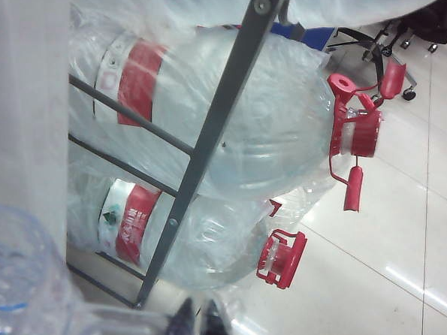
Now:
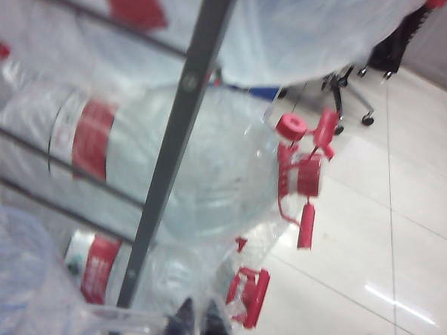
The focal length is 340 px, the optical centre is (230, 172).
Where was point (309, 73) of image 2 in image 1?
[390, 7]
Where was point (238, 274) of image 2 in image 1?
[271, 236]
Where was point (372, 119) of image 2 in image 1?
[414, 94]
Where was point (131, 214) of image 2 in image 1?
[174, 162]
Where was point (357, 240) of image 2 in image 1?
[390, 216]
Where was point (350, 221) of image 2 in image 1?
[383, 196]
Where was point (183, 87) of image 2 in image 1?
[254, 9]
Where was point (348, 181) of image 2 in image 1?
[384, 155]
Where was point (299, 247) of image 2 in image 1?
[346, 209]
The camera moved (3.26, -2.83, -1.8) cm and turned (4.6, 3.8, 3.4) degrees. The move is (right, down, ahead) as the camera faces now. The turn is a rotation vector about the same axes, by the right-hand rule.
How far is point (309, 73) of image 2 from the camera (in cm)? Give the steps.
Match in image 1: (390, 7)
Lens distortion: small
Without the rotation = (390, 7) rotated by (-4.6, -3.8, -3.4) degrees = (350, 36)
Shift in x = 350 − 309 = 41 px
Pixels from centre = 350 − 230 = 120 px
Depth = (focal length × move right − pixels from centre × move ahead) / shift = (340 × 3.26 − 120 × (-1.8)) / 41 = (1108.4 − (-216)) / 41 = 1324.4 / 41 = 32.3 cm
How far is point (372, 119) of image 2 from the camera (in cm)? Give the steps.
Match in image 1: (414, 94)
Lens distortion: small
Without the rotation = (414, 94) rotated by (-4.6, -3.8, -3.4) degrees = (379, 115)
Shift in x = 379 − 372 = 7 px, too small to triangulate
Depth ≈ 202.1 cm
